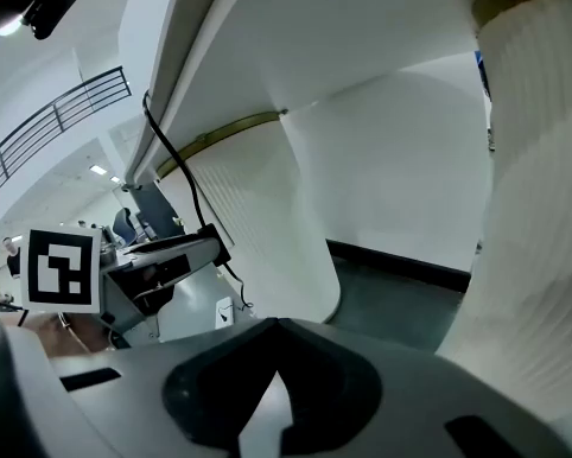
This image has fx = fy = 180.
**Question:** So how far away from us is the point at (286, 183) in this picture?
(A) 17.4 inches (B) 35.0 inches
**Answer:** (A)

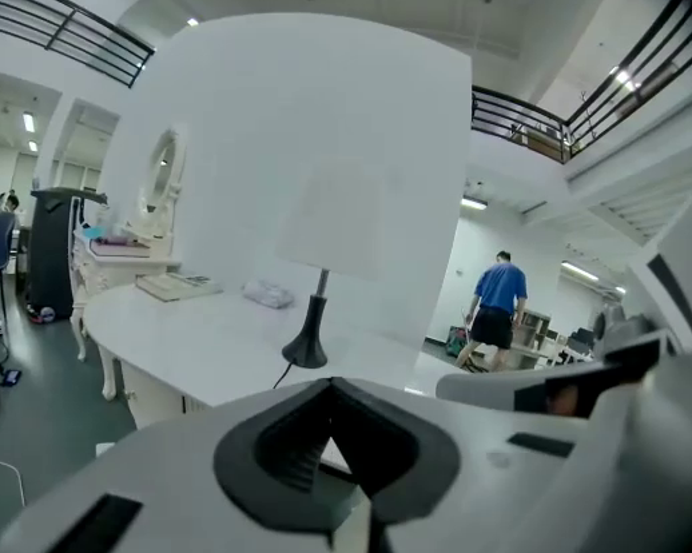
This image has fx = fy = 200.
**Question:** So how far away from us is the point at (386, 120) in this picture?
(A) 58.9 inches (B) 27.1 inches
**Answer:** (B)

